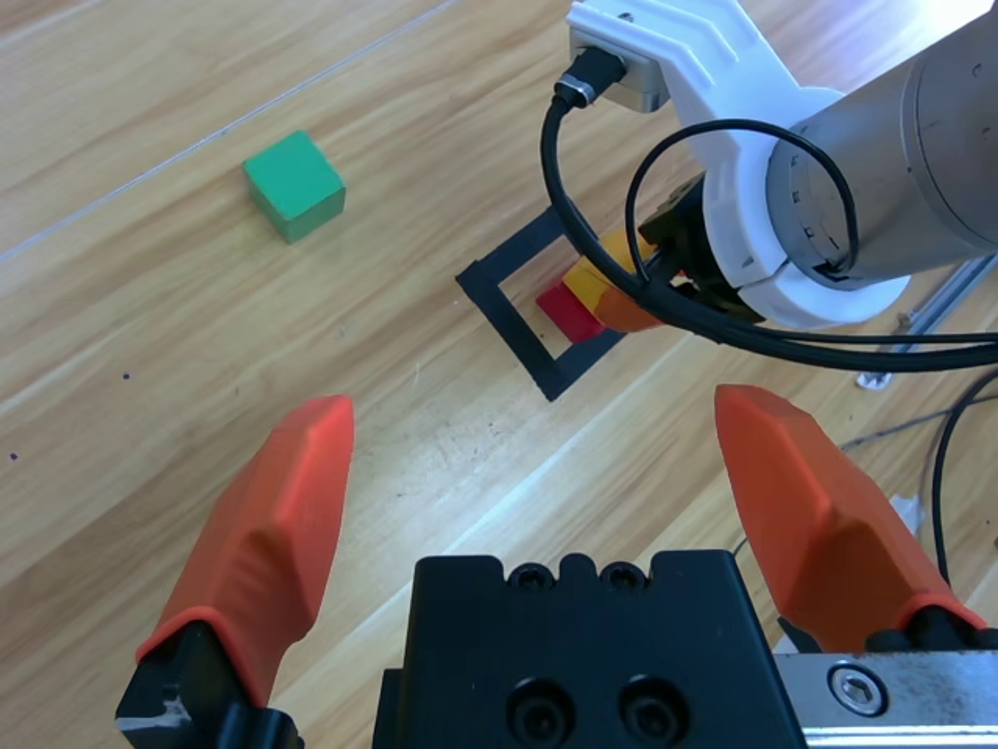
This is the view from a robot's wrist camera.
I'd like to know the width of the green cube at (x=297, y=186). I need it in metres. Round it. 0.05 metres wide.
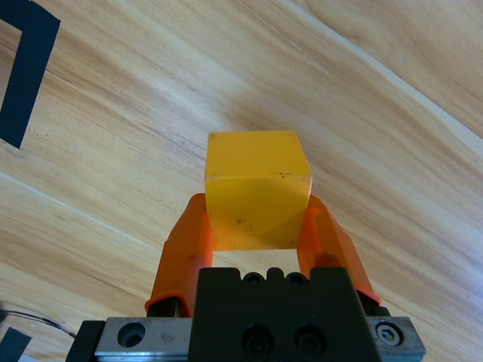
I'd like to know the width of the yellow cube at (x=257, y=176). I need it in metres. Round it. 0.04 metres wide.
